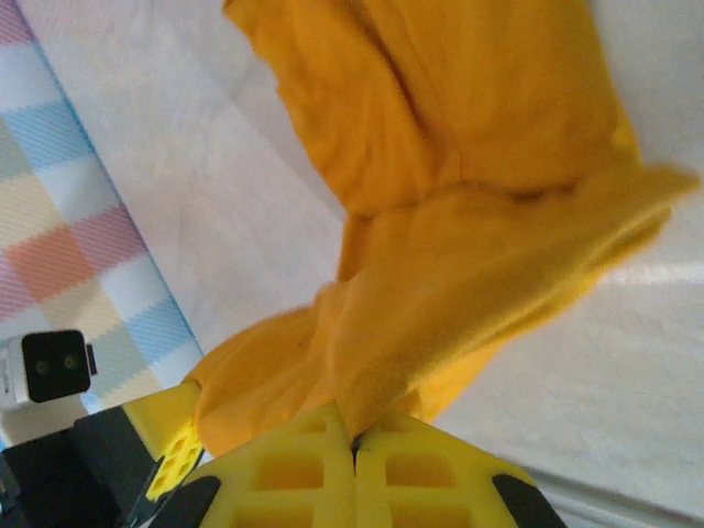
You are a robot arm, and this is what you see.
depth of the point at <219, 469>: 0.06 meters
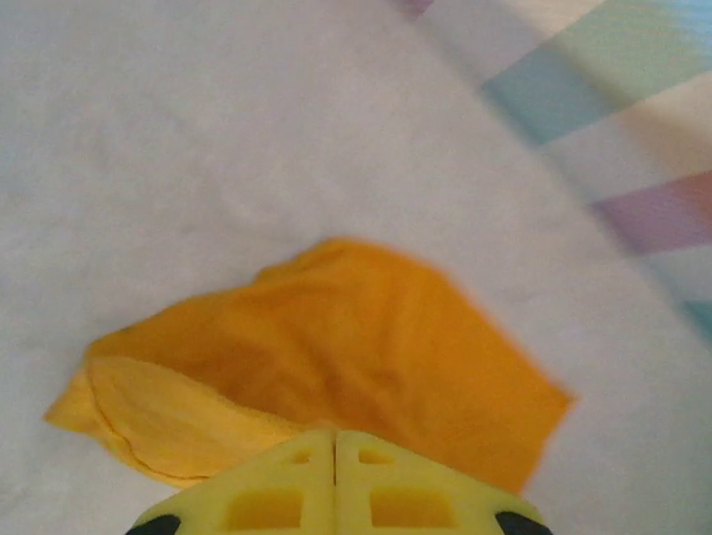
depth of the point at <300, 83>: 0.41 meters
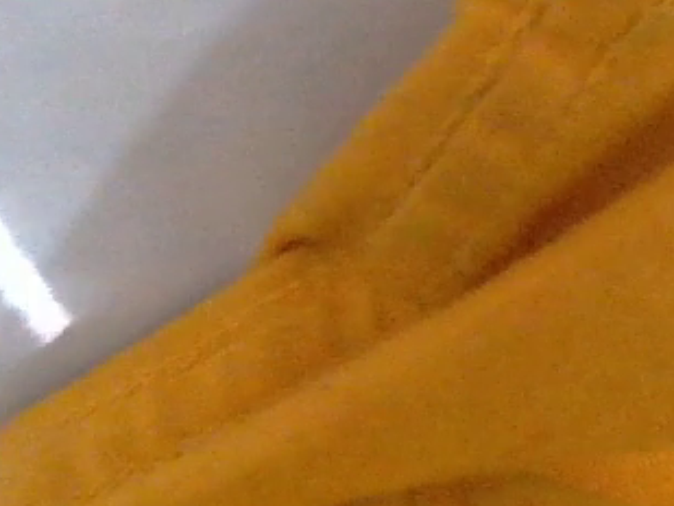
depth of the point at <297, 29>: 0.07 meters
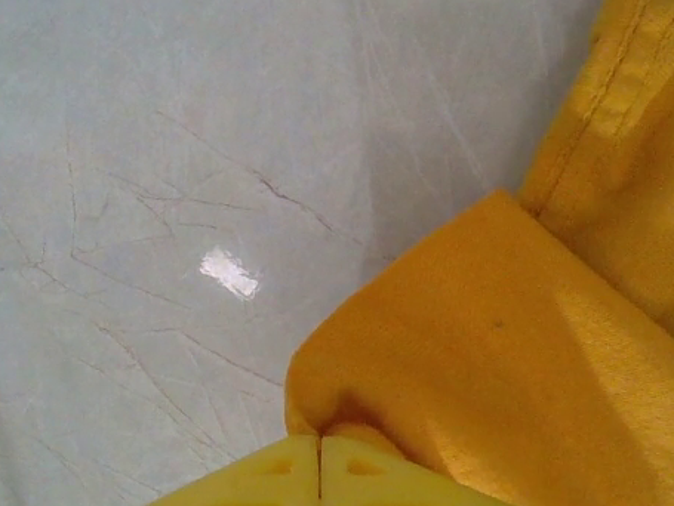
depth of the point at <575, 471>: 0.12 meters
